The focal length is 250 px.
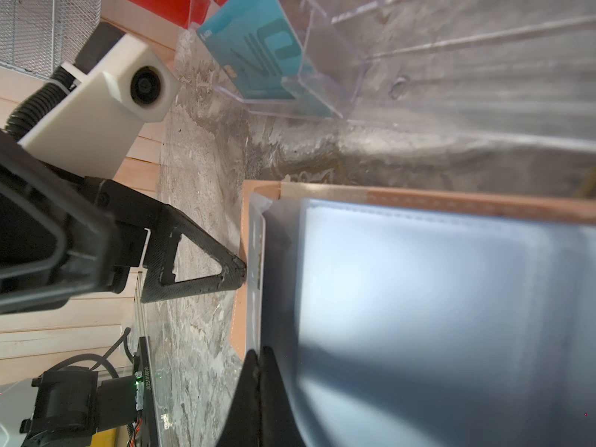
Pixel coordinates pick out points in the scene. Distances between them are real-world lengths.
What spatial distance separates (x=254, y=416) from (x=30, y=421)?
39.0cm

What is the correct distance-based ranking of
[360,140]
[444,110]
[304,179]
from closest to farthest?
[444,110]
[360,140]
[304,179]

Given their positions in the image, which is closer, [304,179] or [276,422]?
[276,422]

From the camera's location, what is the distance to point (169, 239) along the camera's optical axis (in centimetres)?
15.8

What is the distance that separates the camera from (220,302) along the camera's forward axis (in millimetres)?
194

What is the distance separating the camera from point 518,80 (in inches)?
2.71

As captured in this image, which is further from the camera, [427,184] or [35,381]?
[35,381]

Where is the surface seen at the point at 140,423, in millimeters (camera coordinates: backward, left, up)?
(-329, 225, -268)

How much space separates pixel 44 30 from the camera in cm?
33.0

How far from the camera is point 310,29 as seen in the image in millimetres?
85

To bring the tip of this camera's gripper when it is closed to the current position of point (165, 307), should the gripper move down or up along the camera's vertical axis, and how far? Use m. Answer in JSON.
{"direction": "down", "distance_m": 0.063}

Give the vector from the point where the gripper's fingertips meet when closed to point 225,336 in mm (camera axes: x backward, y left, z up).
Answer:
(-86, 40, -29)

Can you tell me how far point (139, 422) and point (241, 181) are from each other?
0.381 m

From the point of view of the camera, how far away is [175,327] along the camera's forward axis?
28.6 centimetres

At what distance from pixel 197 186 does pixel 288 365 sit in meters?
0.220

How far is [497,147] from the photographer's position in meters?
0.071

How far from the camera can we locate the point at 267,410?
0.065 meters

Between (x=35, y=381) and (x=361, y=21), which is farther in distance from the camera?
(x=35, y=381)

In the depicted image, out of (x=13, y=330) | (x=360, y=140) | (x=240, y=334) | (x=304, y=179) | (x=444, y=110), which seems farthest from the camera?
(x=13, y=330)

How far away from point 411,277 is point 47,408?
0.431m

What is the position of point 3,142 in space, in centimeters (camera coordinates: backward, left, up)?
(-6.2, 8.8, 2.3)

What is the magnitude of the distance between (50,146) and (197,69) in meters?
0.272

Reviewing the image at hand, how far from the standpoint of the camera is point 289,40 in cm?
9.3

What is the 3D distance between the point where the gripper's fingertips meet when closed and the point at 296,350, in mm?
16

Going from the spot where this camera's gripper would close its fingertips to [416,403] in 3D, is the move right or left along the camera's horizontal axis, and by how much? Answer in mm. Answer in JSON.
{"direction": "right", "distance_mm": 45}

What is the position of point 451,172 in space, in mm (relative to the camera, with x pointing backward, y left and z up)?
(-78, -42, 13)

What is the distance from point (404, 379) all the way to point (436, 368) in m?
0.010
